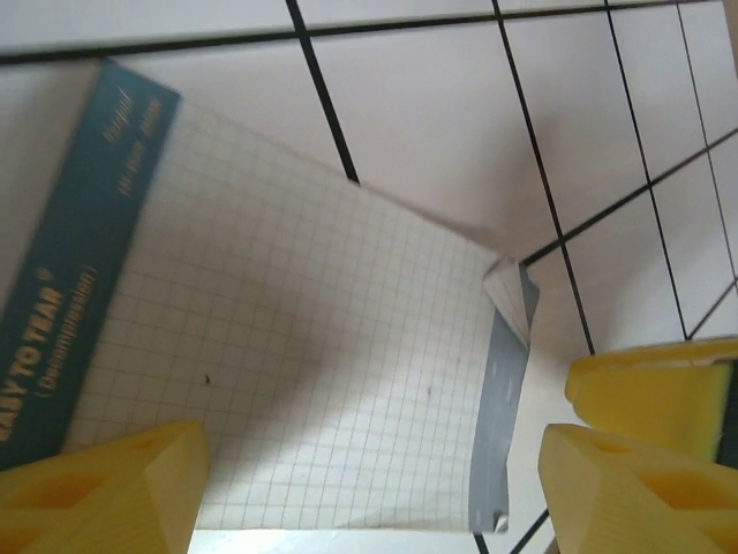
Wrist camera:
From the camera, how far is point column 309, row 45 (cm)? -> ~13.7 cm.
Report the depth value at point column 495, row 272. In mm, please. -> ~171 mm.
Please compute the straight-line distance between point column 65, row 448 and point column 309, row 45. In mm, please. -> ~122 mm.
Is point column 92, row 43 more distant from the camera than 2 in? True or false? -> True.
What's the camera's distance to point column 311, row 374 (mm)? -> ~128 mm.
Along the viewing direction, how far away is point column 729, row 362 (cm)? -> ~11.0 cm.
